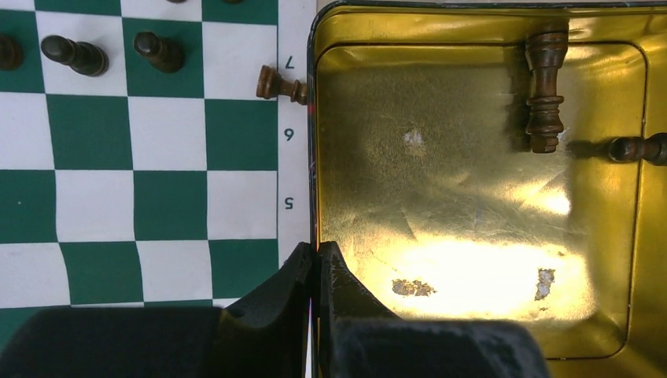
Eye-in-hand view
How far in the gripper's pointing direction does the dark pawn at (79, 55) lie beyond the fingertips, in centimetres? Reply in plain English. Moving straight along its axis, the tool tip reaches the level of the dark pawn at (79, 55) after 6.2 cm.
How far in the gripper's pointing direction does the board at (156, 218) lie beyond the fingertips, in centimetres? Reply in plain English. Moving straight along its axis, the tool tip reaches the level of the board at (156, 218) after 2.9 cm.
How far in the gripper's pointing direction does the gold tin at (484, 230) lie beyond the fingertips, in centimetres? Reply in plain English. Moving straight along its axis, the tool tip reaches the level of the gold tin at (484, 230) after 3.1 cm.
